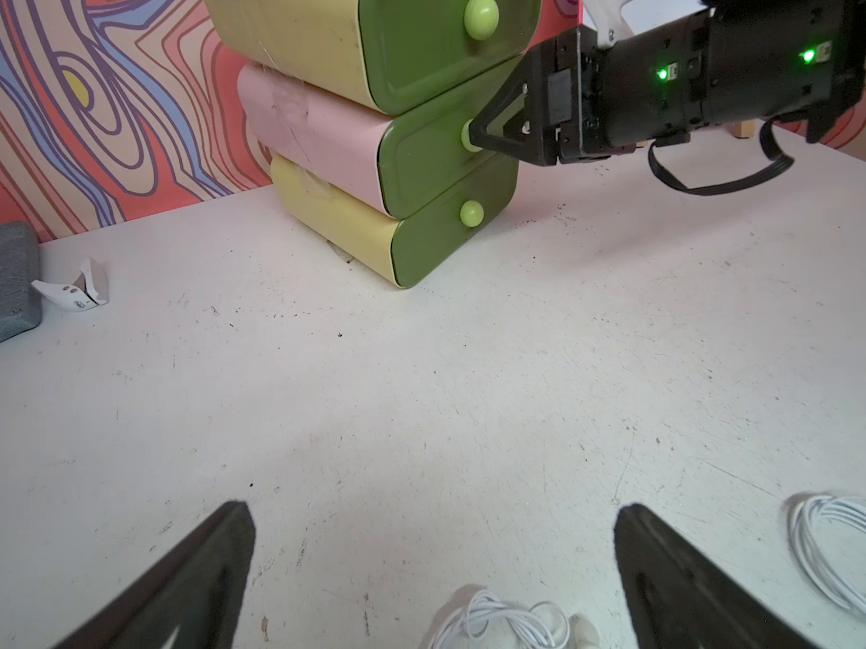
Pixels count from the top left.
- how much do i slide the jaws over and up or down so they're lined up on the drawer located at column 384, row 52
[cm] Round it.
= 3 left and 12 up
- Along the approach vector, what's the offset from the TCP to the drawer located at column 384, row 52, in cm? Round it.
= 20
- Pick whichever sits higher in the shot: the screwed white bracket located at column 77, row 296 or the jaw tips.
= the screwed white bracket located at column 77, row 296
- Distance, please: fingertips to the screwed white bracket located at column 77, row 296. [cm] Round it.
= 43
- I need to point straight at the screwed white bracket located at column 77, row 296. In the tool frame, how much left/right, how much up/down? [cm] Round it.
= 35 left and 5 down
